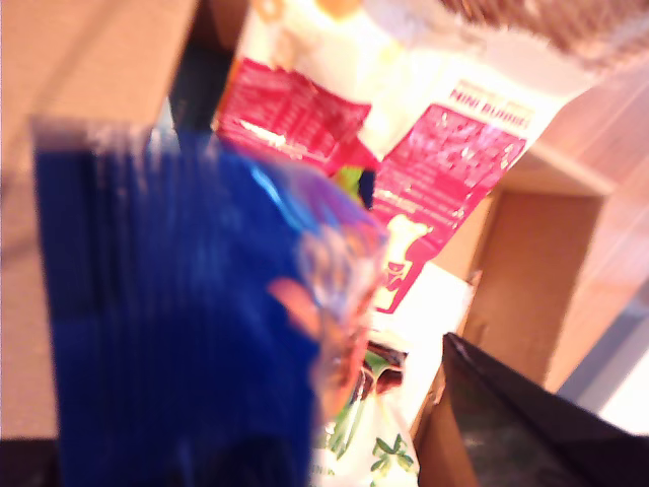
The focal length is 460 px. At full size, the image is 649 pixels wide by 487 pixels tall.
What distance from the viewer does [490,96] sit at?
0.160 meters

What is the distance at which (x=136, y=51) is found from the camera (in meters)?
0.124

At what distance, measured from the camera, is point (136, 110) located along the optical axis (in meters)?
0.127

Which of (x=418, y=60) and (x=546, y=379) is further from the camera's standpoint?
(x=546, y=379)

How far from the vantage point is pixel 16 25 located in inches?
4.43

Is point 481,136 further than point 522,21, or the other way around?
point 481,136

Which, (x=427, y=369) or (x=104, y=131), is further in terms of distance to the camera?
(x=427, y=369)

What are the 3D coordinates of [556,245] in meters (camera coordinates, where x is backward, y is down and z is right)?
(-0.230, -0.002, 0.112)

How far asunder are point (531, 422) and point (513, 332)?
6.74 inches

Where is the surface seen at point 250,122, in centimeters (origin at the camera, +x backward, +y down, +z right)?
(-15.3, -4.2, -2.7)

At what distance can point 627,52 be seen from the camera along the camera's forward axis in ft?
0.532

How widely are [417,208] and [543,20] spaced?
0.077 meters

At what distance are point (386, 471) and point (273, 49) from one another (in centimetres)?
18.2

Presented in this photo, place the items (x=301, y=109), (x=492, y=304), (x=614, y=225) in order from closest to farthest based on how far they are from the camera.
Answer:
1. (x=301, y=109)
2. (x=492, y=304)
3. (x=614, y=225)

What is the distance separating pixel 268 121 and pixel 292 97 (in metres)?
0.012

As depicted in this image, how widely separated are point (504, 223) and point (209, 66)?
0.177 meters

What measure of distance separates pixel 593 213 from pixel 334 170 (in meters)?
0.130

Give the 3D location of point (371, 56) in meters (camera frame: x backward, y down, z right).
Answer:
(-0.140, -0.059, 0.012)

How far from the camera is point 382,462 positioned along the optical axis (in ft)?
0.694

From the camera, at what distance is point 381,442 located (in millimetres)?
215

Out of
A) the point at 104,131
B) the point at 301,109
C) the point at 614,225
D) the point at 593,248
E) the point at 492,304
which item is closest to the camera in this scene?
the point at 104,131

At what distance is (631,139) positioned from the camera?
31.1 centimetres

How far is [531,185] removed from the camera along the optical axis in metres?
0.235
